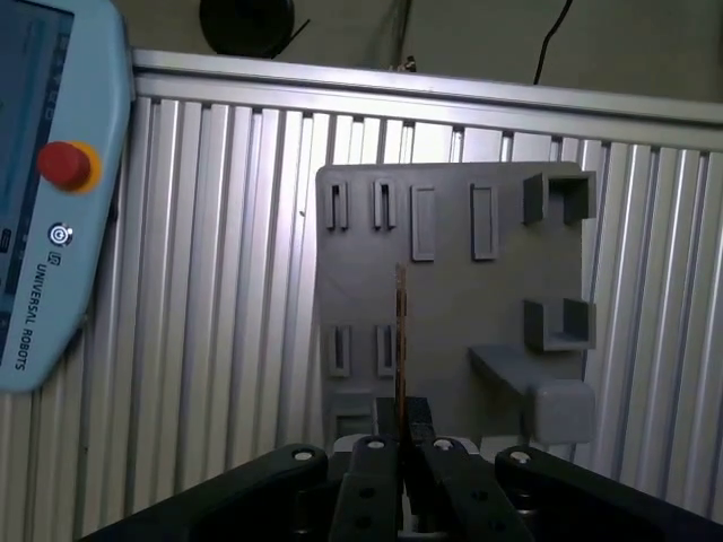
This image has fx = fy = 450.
For my depth test, please say which of point 569,408 and the holder plate at 452,294 is the farther object.
Answer:
the holder plate at 452,294
In the actual world, the holder plate at 452,294 is how far from point 569,408? Round it. Spell it out.
Answer:
fifteen centimetres
How far off is point 153,335 from whoever took this picture? Round it. Spell it out.
Answer:
thirty-five centimetres
Distance of point 629,312 from the lens? Round it. Spell it out.
Answer:
thirty-six centimetres
how far point 519,308 from point 16,158
Round it. Spell it out.
Answer:
thirty-nine centimetres
distance from camera to point 188,163? Round it. Spell it out.
Answer:
thirty-five centimetres
How far does point 654,251 lie from the point of view of this shot? Round it. Spell it out.
Answer:
thirty-six centimetres
I want to know how far point 519,308 is from the camera. Round it. Spell it out.
Answer:
thirty-five centimetres
